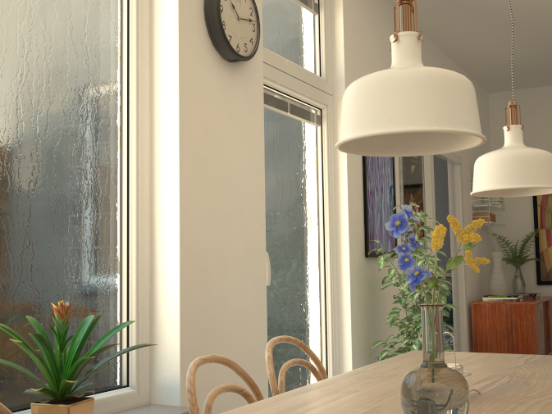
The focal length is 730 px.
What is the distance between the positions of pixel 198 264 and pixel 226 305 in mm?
265

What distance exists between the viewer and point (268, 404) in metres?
1.50

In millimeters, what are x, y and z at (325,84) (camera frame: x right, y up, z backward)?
(290, 719, -4278)

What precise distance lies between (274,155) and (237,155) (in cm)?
57

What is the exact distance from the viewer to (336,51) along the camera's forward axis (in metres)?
4.37

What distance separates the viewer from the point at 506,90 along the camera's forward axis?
7714 mm

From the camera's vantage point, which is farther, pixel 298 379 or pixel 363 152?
pixel 298 379

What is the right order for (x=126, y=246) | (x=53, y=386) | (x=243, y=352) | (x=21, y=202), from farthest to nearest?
(x=243, y=352) → (x=126, y=246) → (x=21, y=202) → (x=53, y=386)

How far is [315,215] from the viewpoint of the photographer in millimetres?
4142

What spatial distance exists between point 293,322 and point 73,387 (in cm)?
171

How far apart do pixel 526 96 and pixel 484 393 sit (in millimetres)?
6641

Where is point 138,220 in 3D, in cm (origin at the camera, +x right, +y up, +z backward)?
(-53, -5, -281)

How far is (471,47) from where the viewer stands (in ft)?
20.3

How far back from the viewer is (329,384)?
1738 millimetres

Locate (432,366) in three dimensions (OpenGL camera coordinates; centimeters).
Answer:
(27, -27, -124)

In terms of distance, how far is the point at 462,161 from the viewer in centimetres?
667

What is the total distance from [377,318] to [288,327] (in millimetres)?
991

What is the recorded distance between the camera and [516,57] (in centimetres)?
651

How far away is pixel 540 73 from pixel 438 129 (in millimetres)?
6577

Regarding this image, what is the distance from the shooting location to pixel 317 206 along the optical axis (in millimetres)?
4169

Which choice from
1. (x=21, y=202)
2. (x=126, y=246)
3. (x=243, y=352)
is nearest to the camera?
(x=21, y=202)

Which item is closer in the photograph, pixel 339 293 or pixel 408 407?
pixel 408 407

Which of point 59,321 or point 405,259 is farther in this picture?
point 59,321
